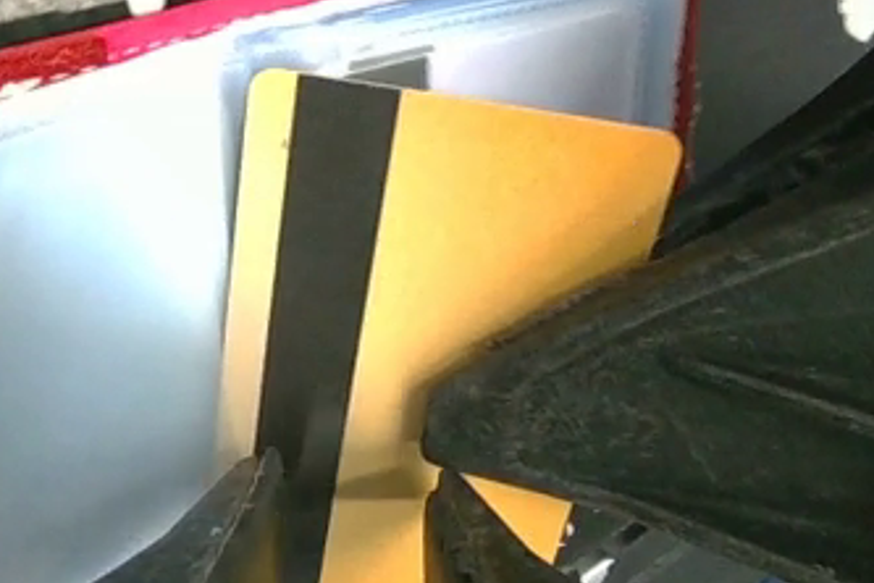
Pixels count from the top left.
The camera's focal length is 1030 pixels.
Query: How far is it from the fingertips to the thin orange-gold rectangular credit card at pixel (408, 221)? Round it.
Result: Approx. 0.04 m.
